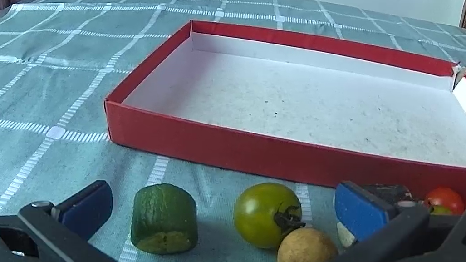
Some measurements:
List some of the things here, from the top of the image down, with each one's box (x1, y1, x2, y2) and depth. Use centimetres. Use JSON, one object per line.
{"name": "green cucumber piece", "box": [130, 183, 198, 254], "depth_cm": 14.9}
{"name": "green tomato", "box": [233, 183, 304, 249], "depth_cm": 15.2}
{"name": "red tomato", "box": [425, 187, 465, 215], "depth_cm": 16.5}

